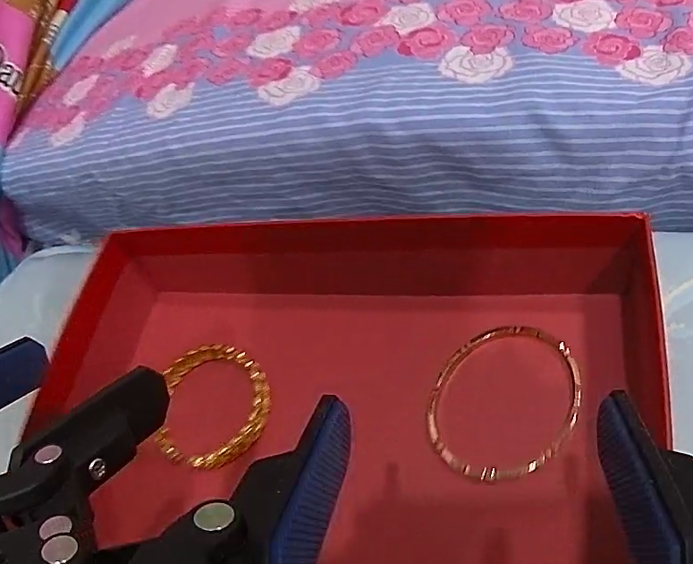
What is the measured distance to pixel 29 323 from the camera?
1.067 ft

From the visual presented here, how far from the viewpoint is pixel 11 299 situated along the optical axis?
352mm

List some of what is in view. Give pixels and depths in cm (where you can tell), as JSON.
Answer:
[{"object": "braided gold open cuff", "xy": [262, 404], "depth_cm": 22.7}, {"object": "thin rose-gold bangle", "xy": [506, 331]}, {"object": "shallow red box", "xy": [380, 225], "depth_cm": 20.5}]

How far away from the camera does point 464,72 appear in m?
0.265

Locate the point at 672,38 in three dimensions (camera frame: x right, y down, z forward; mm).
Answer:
(165, -131, 234)

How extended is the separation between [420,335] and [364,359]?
0.083 ft

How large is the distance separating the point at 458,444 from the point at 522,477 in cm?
2.7

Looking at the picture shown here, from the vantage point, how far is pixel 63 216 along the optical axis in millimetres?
391

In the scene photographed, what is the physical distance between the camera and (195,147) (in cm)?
30.9

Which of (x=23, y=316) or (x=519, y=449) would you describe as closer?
(x=519, y=449)

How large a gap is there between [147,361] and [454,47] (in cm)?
23.1

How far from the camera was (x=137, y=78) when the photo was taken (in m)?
0.381

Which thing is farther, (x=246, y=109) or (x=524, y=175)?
(x=246, y=109)

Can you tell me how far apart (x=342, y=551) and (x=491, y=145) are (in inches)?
7.31

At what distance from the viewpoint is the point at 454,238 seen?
0.656 ft

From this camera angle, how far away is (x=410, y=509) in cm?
18.4

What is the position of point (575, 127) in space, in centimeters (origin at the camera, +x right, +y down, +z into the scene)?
(10.1, -7.1, 22.8)

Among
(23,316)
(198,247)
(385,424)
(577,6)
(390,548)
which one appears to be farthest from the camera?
(23,316)
